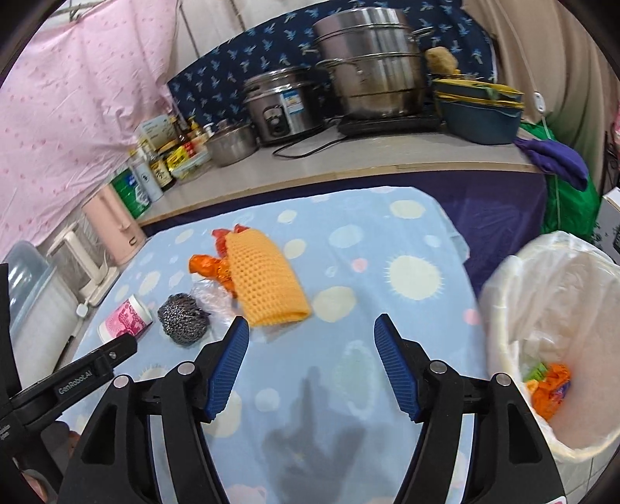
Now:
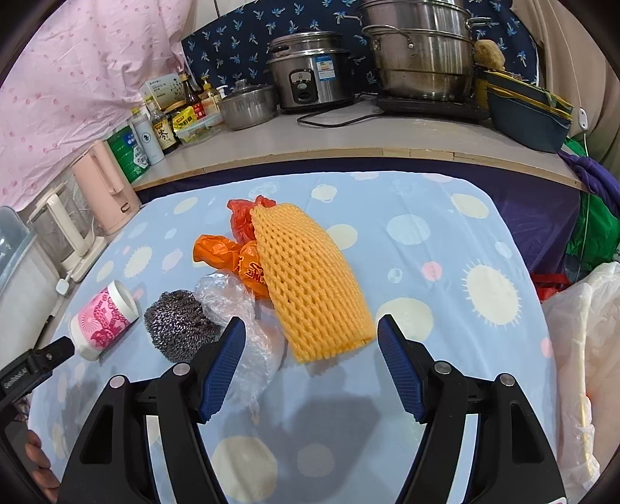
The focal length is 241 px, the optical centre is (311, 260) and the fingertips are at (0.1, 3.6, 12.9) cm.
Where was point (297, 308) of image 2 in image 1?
[253, 297]
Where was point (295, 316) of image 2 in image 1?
[252, 303]
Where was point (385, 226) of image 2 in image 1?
[328, 237]
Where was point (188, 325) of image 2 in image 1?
[187, 314]
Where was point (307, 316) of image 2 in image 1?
[258, 300]
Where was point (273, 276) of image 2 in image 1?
[239, 279]
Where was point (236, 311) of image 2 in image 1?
[218, 302]
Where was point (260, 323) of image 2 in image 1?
[235, 310]
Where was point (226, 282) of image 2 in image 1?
[212, 285]
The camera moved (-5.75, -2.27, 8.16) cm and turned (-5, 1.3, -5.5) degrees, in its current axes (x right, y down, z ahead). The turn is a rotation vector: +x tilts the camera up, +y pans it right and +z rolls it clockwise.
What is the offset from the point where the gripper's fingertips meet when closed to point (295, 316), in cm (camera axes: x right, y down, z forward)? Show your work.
Match in image 1: (252, 303)
Lens distortion: too large to triangulate
Estimated depth: about 14.1 cm
Right of the camera = (x - centre x) * depth / focal length = (295 - 311) * 14.1 / 241 = -0.9 cm
Down from the camera = (y - centre y) * depth / focal length = (316 - 260) * 14.1 / 241 = 3.3 cm
From the fingertips = (right, down, depth) - fingertips = (-0.9, 3.3, 14.1) - (0.1, 3.6, 12.9) = (-1.0, -0.3, 1.2) cm
Would closing now pinch that exact spot? maybe
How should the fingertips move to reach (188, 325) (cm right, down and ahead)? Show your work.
Match in image 1: (187, 314)
Lens distortion: large, but it has little effect on this depth
Without the rotation = (187, 314) rotated by (5, -1.3, 5.5) degrees = (178, 281)
Shift in y = 281 - 325 = -44 px
Pixels from centre = 281 - 260 = 21 px
Depth = (focal length * move down - pixels from centre * move ahead) / shift = (241 * (-2.27) - 21 * 8.16) / (-44) = (-547.07 - 171.36) / (-44) = -718.43 / (-44) = 16.3 cm
Right of the camera: about -9.5 cm
Down from the camera: about 5.0 cm
From the fingertips = (right, down, depth) - fingertips = (-9.5, 5.0, 16.3) - (0.1, 3.6, 12.9) = (-9.6, 1.4, 3.4) cm
Would closing now pinch that exact spot? no
